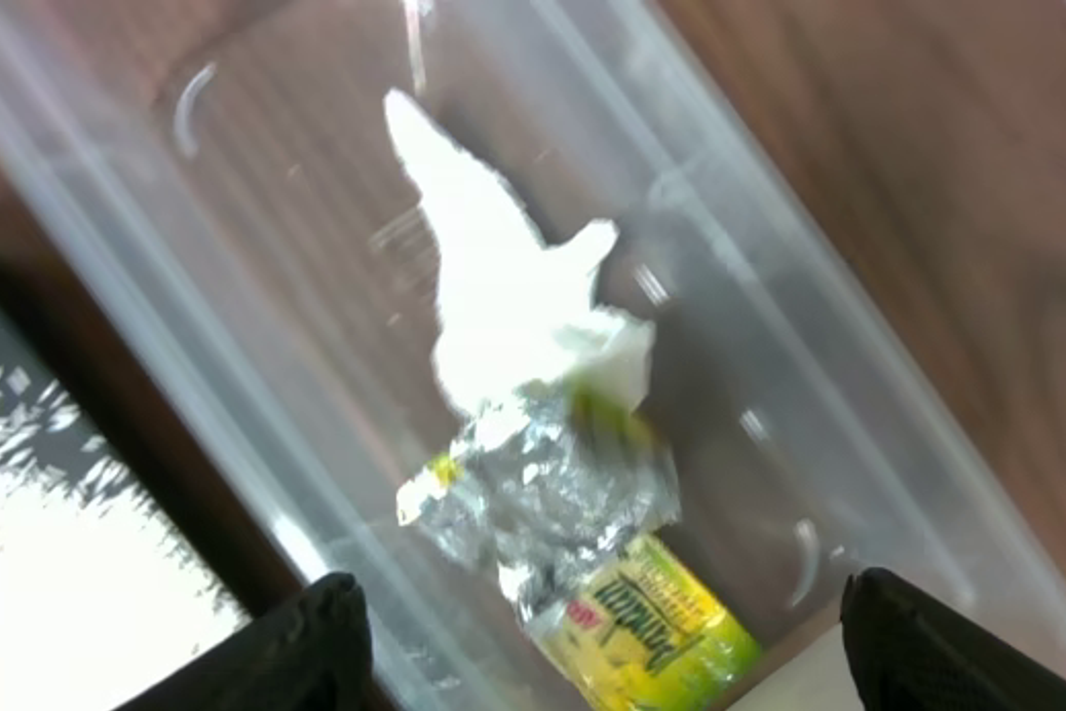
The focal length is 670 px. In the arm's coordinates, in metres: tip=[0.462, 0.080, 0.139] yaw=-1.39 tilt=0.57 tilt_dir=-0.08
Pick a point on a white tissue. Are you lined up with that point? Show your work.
White tissue: pixel (524, 329)
Where the gripper would land: (542, 517)
Offset right in the image ≈ -0.005 m
Offset up in the image ≈ 0.059 m
Image right, in the arm's axes = (cos(yaw), sin(yaw)) = (cos(-1.39), sin(-1.39)) = (0.180, -0.984)
Image up, in the arm's axes = (-sin(yaw), cos(yaw)) = (0.984, 0.180)
Move = offset right × image right + offset up × image up = -0.005 × (0.180, -0.984) + 0.059 × (0.984, 0.180) = (0.057, 0.016) m
Target = tip + move = (0.462, 0.080) + (0.057, 0.016) = (0.519, 0.096) m
Distance to move = √(0.057² + 0.016²) = 0.059 m
Lined up (within 0.02 m)? 0.059 ≥ 0.02, so no
